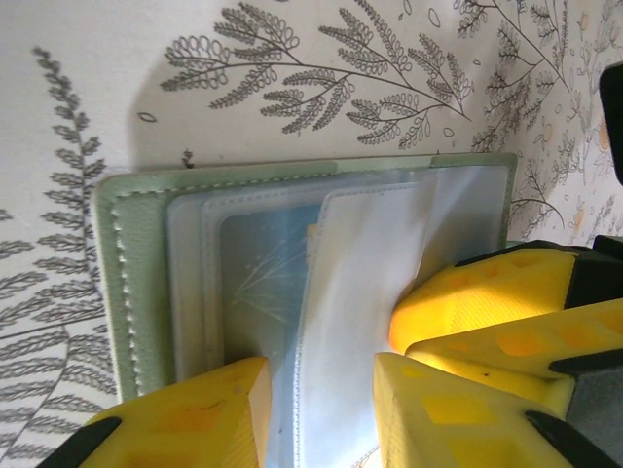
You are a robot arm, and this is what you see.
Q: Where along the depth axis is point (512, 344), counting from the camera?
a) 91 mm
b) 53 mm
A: a
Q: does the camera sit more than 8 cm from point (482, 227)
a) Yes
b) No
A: a
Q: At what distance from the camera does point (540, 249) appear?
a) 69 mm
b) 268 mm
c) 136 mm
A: c
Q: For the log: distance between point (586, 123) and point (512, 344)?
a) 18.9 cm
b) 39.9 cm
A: a
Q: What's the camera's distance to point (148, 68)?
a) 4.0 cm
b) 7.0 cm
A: b
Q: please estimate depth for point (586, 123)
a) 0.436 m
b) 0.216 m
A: b
